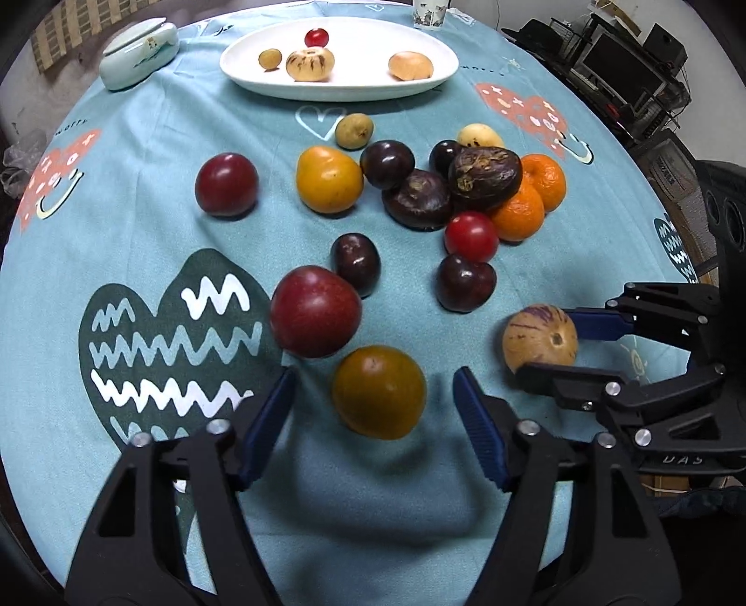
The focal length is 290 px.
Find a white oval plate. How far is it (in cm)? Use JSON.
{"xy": [447, 70], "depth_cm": 21.8}
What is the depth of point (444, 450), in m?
0.122
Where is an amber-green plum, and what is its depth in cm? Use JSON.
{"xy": [379, 391], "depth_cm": 10.1}
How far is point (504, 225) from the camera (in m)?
0.159
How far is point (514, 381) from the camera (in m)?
0.141
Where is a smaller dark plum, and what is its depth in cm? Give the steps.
Position in the image: (356, 264)
Opposite edges: (336, 240), (378, 280)
Apparent size = sqrt((378 - 336)^2 + (280 - 240)^2) = 58 px
Real size ≈ 2.8 cm
Depth = focal length * real size / apparent size = 290 * 2.8 / 58 = 14.0 cm
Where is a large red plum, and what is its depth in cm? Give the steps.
Position in the image: (316, 317)
Opposite edges: (273, 293), (355, 334)
Apparent size = sqrt((355 - 273)^2 + (334 - 293)^2) = 92 px
Real size ≈ 3.7 cm
Depth = focal length * real size / apparent size = 290 * 3.7 / 92 = 11.7 cm
